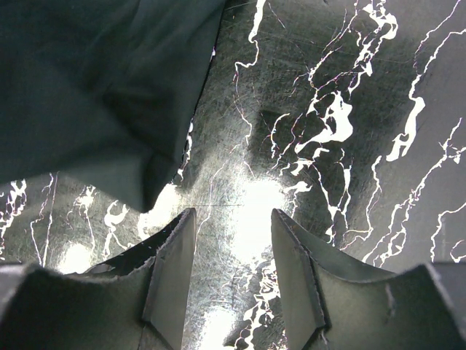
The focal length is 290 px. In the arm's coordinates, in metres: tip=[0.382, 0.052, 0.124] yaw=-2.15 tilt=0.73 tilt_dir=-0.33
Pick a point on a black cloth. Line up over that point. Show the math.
Black cloth: at (103, 76)
Where the gripper would land: (261, 178)
Offset right in the picture ≈ -0.156 m
Offset up in the picture ≈ 0.096 m
Picture right, in the arm's axes = (cos(yaw), sin(yaw)) = (cos(-2.15), sin(-2.15)) = (-0.547, -0.837)
Picture up, in the arm's axes = (-sin(yaw), cos(yaw)) = (0.837, -0.547)
Move = offset right × picture right + offset up × picture up = -0.156 × (-0.547, -0.837) + 0.096 × (0.837, -0.547) = (0.166, 0.078) m
Target = tip + move = (0.382, 0.052) + (0.166, 0.078) = (0.548, 0.130) m
Distance to move = √(0.166² + 0.078²) = 0.183 m
Lined up already (within 0.02 m)? 0.183 ≥ 0.02, so no
